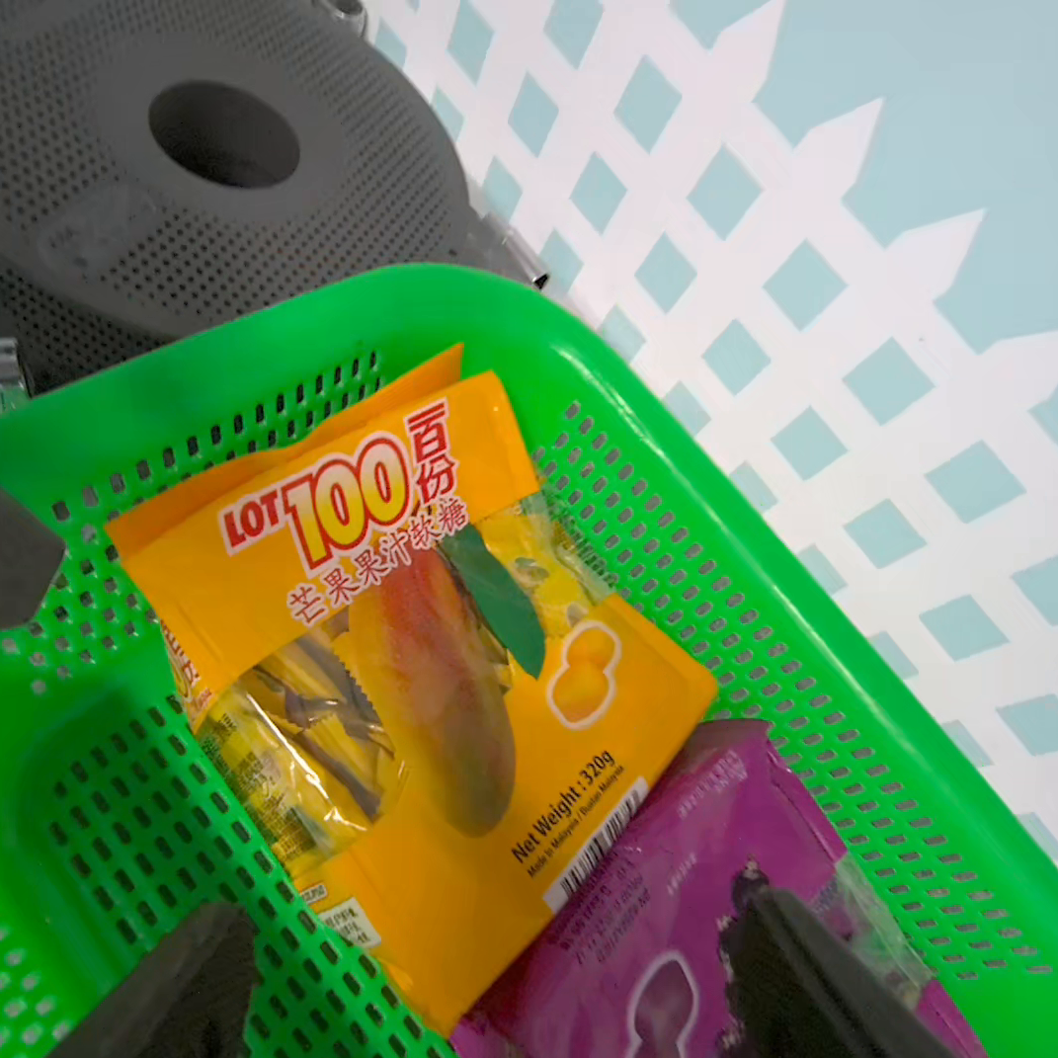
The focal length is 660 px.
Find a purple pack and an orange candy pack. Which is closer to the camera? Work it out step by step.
Purple pack: at (603, 1051), depth ≈ 17.9 cm
Orange candy pack: at (445, 713), depth ≈ 20.1 cm
Comparison: 17.9 < 20.1
Closer: purple pack
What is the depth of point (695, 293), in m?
0.38
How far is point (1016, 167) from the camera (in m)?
0.26
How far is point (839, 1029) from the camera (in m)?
0.07
